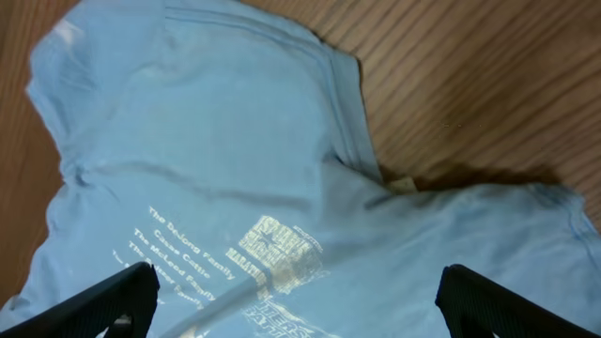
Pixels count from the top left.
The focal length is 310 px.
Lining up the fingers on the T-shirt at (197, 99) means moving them 9 cm left and 2 cm up.
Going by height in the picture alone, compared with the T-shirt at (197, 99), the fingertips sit lower.
